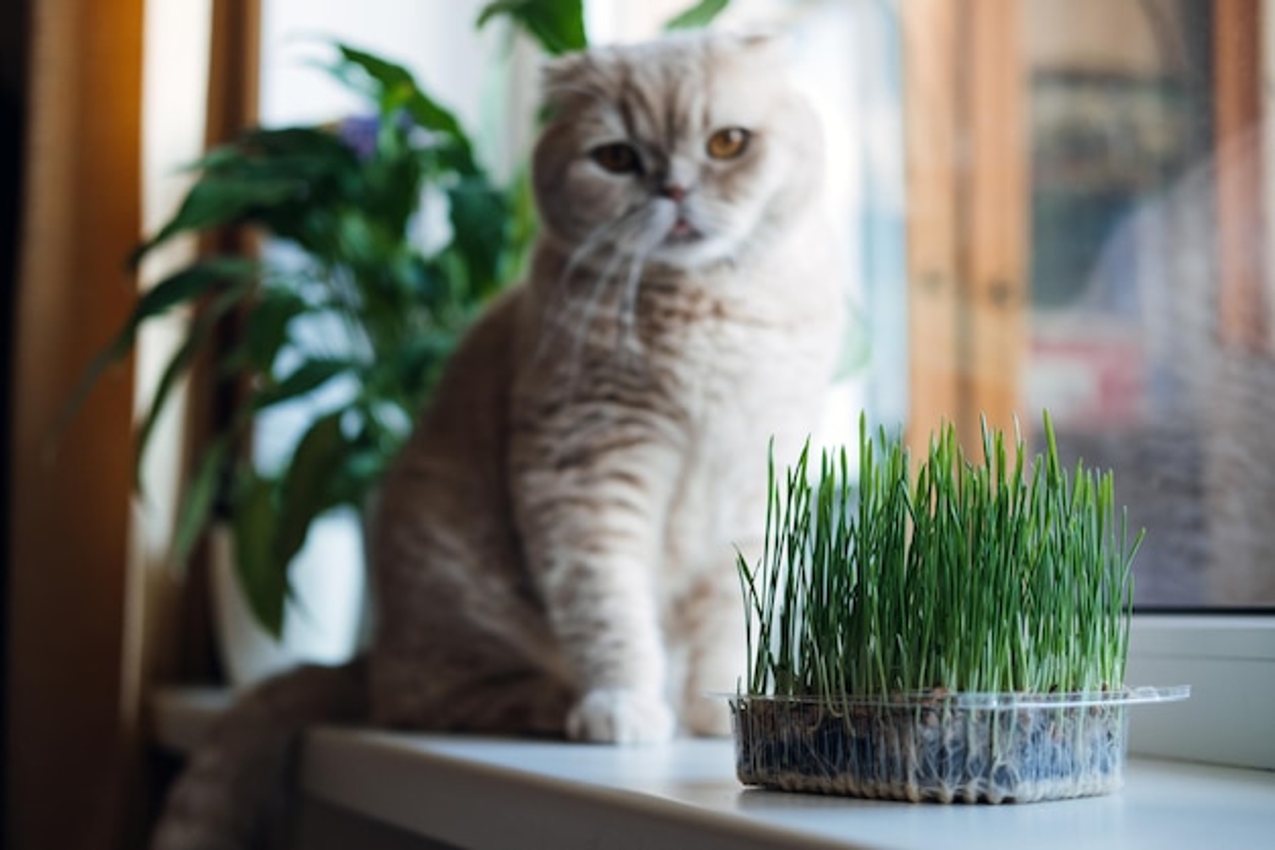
Quick question, how long is the clear plastic container seen at (941, 742)? Roughly is fine. -> Approx. 0.13 metres
What is the distance between the green leaf seen at (155, 308) and the clear plastic container seen at (941, 742), measured point to point? Roughly is fine. -> Approx. 0.51 metres
How far does the camera sit from the clear plastic container seen at (941, 742)? Roughly is fine. -> Approx. 0.64 metres
